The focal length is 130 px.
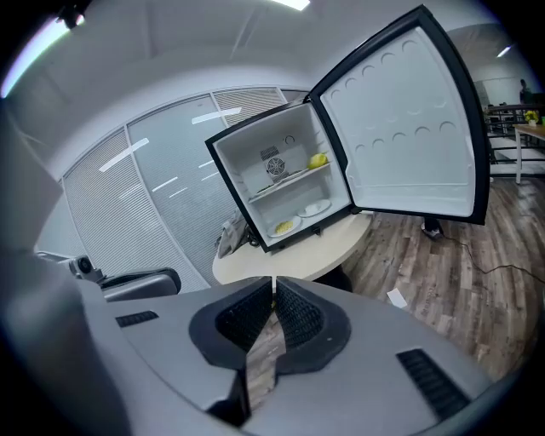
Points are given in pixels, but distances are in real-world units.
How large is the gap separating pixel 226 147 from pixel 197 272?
4.377 ft

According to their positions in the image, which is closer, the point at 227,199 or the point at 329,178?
the point at 329,178

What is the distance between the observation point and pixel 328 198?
0.615m

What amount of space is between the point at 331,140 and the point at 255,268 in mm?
540

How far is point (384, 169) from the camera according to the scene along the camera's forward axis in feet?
0.910

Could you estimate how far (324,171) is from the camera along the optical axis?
532 millimetres

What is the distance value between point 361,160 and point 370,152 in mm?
39

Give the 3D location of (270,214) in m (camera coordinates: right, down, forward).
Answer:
(-0.017, -0.006, 0.663)

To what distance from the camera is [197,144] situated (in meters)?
1.191

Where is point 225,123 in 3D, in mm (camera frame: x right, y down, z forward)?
(-601, -1135, 1345)

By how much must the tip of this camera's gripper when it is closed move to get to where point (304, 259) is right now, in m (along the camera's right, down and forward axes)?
(0.105, 0.088, 0.287)

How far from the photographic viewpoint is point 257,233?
46.4 cm

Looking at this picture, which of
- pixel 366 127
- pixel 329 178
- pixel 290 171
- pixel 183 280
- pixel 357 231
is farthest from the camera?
pixel 183 280

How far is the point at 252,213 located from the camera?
1.479 ft

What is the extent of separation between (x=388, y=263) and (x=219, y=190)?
1747 millimetres

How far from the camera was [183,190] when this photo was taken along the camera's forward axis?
1.151m

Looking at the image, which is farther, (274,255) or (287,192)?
(287,192)

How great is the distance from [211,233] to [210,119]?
4.424ft

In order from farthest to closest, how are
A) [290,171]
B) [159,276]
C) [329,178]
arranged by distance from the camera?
1. [290,171]
2. [329,178]
3. [159,276]

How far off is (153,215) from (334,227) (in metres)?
1.548

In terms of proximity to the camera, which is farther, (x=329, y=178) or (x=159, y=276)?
(x=329, y=178)

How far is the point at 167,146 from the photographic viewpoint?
1050mm

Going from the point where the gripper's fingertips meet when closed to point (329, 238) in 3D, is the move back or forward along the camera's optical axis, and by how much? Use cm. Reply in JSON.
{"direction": "forward", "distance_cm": 32.3}

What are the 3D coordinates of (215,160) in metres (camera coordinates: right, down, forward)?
(-0.197, -0.184, 0.391)

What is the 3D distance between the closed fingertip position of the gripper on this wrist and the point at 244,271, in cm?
42.6

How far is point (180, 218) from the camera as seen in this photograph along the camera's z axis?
1.146 meters

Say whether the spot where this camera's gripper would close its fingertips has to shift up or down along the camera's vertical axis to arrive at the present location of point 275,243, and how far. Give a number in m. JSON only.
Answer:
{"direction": "down", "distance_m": 0.056}
